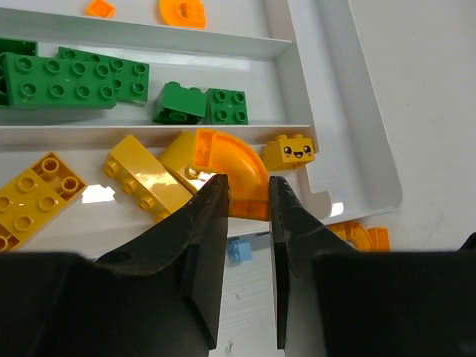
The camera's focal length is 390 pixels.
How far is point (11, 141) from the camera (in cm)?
23.7
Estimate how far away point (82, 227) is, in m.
0.251
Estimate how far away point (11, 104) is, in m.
0.225
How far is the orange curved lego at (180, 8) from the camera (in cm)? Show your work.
Physical size ≈ 3.8 cm
Opposite edges: (159, 8), (204, 8)
Size in the image = 204 - 159 = 45 px
Depth = focal length × physical size / size in the image = 390 × 3.8 / 45 = 32.9 cm
